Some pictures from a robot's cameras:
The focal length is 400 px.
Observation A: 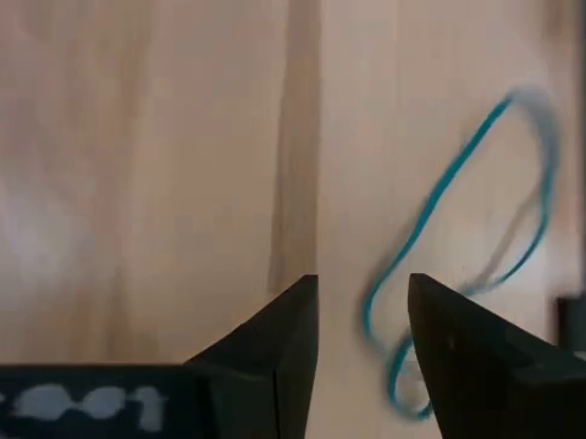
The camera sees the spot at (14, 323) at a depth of 12 centimeters.
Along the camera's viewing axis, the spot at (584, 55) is 19 centimeters out.
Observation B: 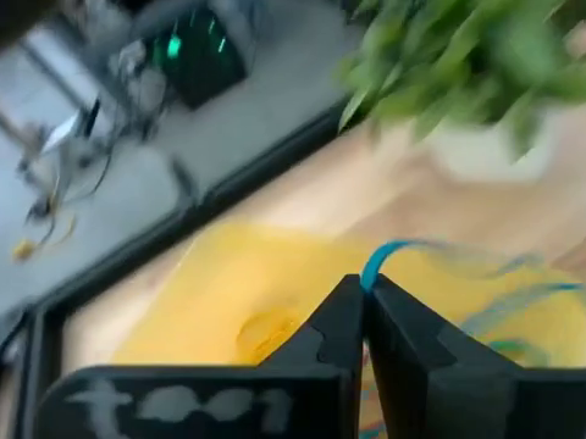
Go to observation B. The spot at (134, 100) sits 301 centimeters from the camera.
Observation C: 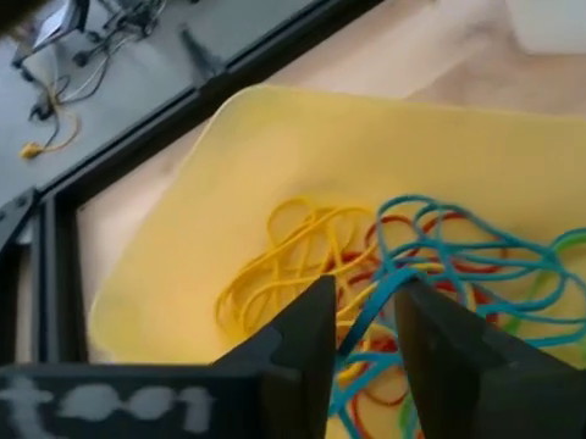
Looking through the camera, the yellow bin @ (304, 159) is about 21 centimeters away.
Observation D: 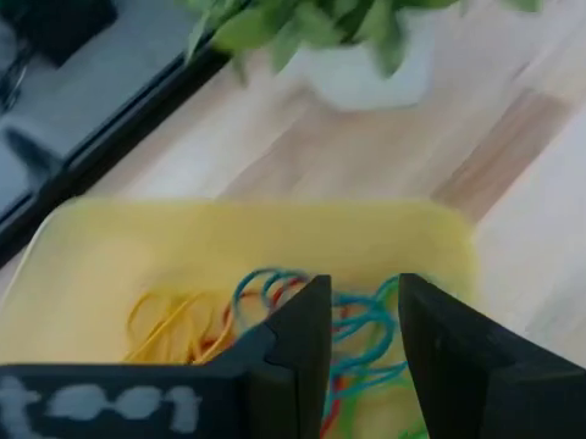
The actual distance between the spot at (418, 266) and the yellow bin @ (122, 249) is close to 15 centimeters.
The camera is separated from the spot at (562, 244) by 16 centimeters.
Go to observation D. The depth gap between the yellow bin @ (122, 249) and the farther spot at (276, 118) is 5 centimeters.
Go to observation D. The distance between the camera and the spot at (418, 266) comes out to 18 centimeters.
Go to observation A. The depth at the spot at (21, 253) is 12 centimeters.
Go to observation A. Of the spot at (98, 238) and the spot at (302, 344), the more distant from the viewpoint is the spot at (98, 238).
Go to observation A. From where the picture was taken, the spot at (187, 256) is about 13 centimeters away.
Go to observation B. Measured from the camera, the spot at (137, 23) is 259 centimeters away.
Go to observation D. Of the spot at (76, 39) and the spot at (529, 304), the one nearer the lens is the spot at (529, 304).
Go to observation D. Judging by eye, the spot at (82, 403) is 4 centimeters from the camera.
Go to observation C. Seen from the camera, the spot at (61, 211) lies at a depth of 30 centimeters.
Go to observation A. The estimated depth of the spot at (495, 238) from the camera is 16 centimeters.
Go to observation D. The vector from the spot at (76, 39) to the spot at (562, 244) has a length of 283 centimeters.
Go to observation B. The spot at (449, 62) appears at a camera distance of 15 centimeters.
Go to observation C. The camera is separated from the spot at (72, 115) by 245 centimeters.
